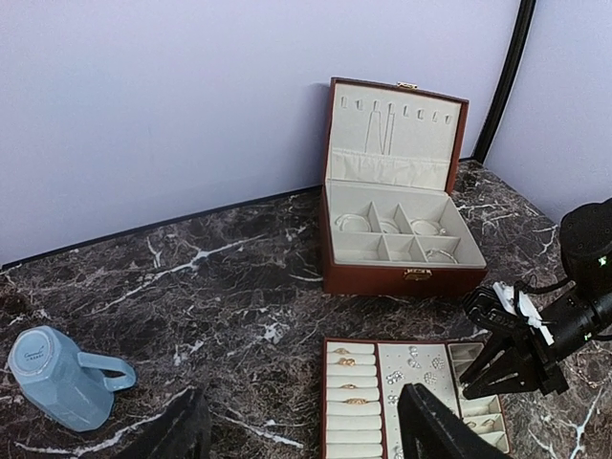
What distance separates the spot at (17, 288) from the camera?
Approximately 36.9 centimetres.
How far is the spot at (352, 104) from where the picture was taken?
That's 47.9 centimetres.
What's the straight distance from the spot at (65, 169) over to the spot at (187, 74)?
Roughly 22.8 centimetres in a straight line.
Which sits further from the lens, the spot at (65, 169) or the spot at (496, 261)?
It's the spot at (496, 261).
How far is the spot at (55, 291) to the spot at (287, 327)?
roughly 33.8 centimetres
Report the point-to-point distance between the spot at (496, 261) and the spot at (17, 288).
Close to 79.2 centimetres.
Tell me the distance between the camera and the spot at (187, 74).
The camera is 40.1 centimetres from the spot at (187, 74).
